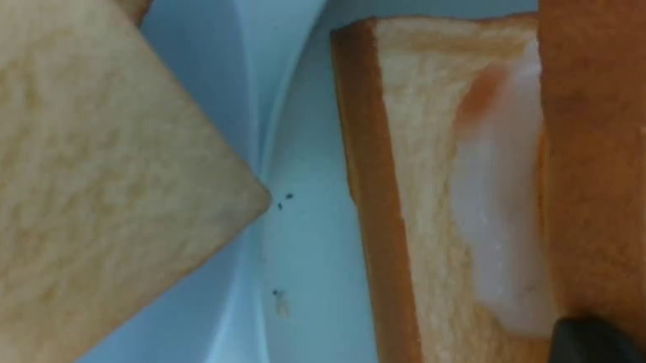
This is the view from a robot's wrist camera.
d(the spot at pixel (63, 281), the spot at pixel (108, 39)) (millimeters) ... 33
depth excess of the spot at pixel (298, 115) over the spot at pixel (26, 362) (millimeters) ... 56
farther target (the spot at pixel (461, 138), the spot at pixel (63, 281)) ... spot at pixel (461, 138)
